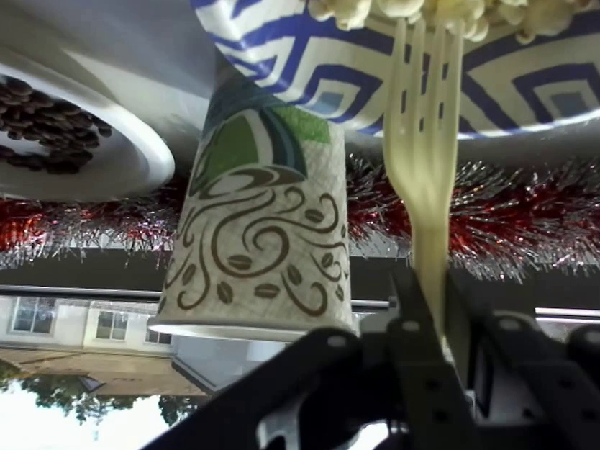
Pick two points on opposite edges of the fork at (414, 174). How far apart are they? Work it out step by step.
Actual size: about 2.1 cm
Endpoints: (386, 173), (454, 176)
Apparent size = sqrt((454 - 386)^2 + (176 - 173)^2) = 68 px
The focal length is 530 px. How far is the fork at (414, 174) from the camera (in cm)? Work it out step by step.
Distance from the camera = focal length * actual size / apparent size = 530 * 2.1 / 68 = 16.4 cm
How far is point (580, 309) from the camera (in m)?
0.500
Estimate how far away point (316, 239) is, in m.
0.202
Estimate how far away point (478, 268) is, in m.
0.328
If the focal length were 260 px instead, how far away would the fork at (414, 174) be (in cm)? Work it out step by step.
Distance from the camera = focal length * actual size / apparent size = 260 * 2.1 / 68 = 8.0 cm
